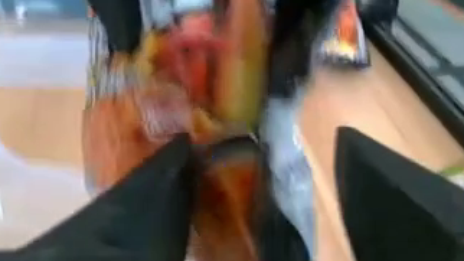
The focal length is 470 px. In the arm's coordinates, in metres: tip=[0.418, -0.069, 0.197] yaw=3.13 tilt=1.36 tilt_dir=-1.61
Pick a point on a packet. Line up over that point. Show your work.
Packet: pixel (199, 81)
Spot straight below the gripper: (259, 160)
Offset right in the image ≈ -0.015 m
Offset up in the image ≈ 0.009 m
Image right, in the arm's axes = (cos(yaw), sin(yaw)) = (cos(3.13), sin(3.13)) = (-1.000, 0.012)
Image up, in the arm's axes = (-sin(yaw), cos(yaw)) = (-0.012, -1.000)
Move = offset right · image right + offset up · image up = -0.015 · (-1.000, 0.012) + 0.009 · (-0.012, -1.000) = (0.015, -0.009) m
Target = tip + move = (0.418, -0.069) + (0.015, -0.009) = (0.433, -0.078) m
Length of the move = √(0.015² + (-0.009)²) = 0.017 m
Already lined up (within 0.02 m)? 0.017 < 0.02, so yes
